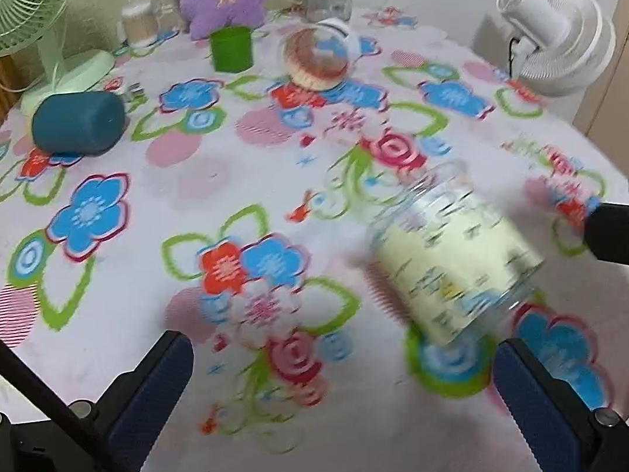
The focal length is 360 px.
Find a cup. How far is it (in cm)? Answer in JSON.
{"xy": [455, 254], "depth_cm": 15.2}
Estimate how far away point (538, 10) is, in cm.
56.1
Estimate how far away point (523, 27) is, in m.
0.618
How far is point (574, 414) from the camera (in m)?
0.065
